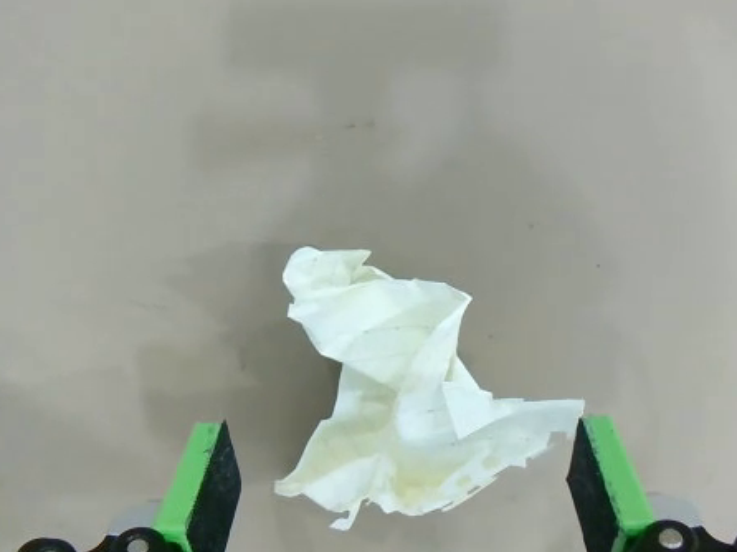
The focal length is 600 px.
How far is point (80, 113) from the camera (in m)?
0.157
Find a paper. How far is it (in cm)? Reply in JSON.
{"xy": [412, 440], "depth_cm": 13.9}
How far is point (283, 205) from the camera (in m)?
0.169
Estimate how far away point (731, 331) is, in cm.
19.5
